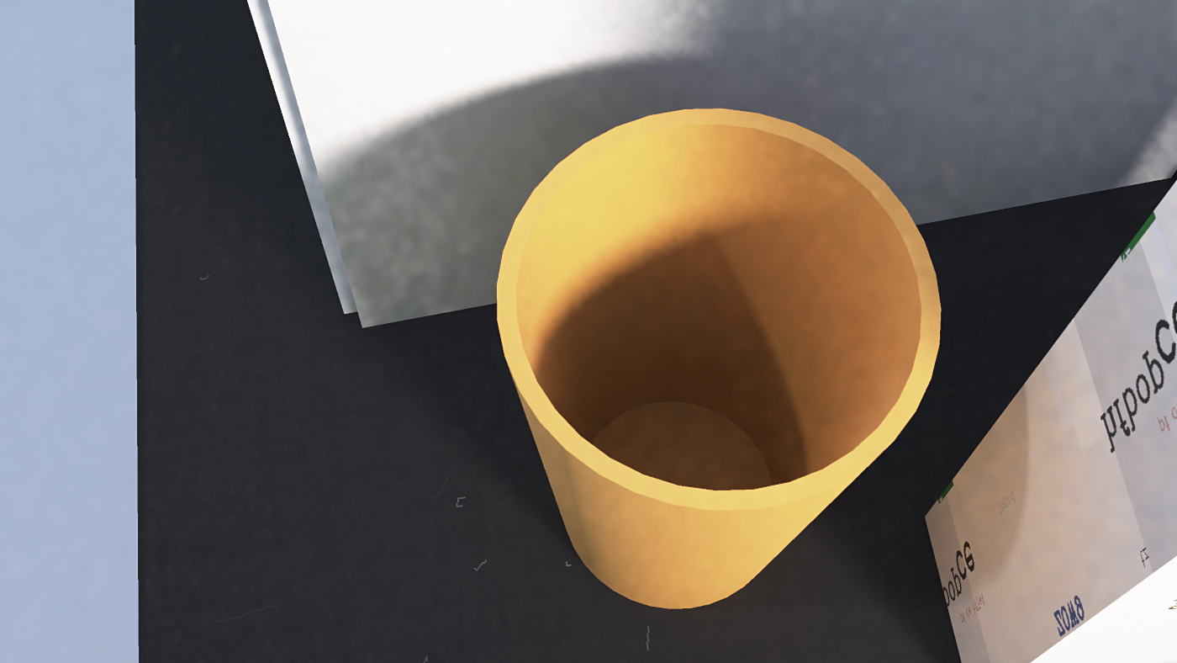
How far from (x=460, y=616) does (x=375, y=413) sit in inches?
1.94

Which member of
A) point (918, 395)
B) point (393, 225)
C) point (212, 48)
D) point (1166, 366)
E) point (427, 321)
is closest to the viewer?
point (1166, 366)

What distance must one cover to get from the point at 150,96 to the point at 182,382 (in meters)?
0.076

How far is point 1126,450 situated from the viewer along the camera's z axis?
0.214 metres

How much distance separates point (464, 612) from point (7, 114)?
1019mm

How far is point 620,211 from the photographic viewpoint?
0.842 ft

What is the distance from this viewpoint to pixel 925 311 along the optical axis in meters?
0.229

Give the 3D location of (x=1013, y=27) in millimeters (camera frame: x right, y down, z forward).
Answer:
(80, -57, 279)

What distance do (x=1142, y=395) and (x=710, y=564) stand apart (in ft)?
0.271

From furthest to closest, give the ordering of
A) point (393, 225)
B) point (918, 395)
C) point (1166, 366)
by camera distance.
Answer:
1. point (393, 225)
2. point (918, 395)
3. point (1166, 366)

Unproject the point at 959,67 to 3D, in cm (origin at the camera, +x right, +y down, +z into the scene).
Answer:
(7.2, -5.1, 28.8)

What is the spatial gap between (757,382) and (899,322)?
68 mm

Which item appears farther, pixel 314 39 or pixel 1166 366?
pixel 314 39

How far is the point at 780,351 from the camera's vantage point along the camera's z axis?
290 mm

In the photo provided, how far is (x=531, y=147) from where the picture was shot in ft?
0.922

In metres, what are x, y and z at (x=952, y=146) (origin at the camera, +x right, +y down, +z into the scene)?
(0.078, -0.039, 0.317)

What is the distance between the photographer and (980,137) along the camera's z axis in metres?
0.316

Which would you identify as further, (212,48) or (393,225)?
(212,48)

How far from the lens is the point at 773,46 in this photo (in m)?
0.267

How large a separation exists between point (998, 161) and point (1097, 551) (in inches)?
4.82

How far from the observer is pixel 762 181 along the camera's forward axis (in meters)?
0.252

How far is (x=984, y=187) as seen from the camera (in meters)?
0.338
